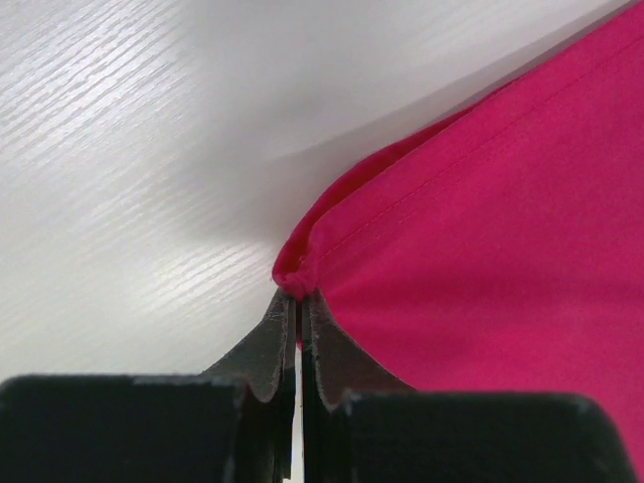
- Find the depth of the surface at 231,227.
- Close to 165 mm.
- depth check: the surface at 318,45 vs the surface at 67,427, which is farther
- The surface at 318,45.
- In this photo, does the surface at 423,94 lie less than 100 mm from the point the shot was taken from?
- Nope
- Find the distance between the surface at 117,291 and the camera.
- I'd say 164 mm.
